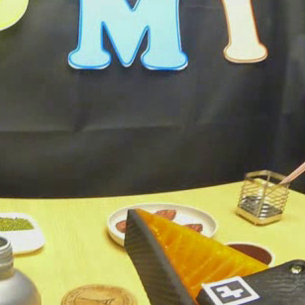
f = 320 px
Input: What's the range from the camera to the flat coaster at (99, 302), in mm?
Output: Around 350 mm.
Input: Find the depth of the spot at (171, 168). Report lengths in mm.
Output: Roughly 842 mm from the viewpoint.
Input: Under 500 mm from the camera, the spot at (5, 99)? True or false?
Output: False
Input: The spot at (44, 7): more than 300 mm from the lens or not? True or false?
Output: True
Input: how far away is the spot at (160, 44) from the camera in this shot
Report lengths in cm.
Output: It's about 78 cm away.
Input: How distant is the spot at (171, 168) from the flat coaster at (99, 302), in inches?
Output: Close to 21 in.
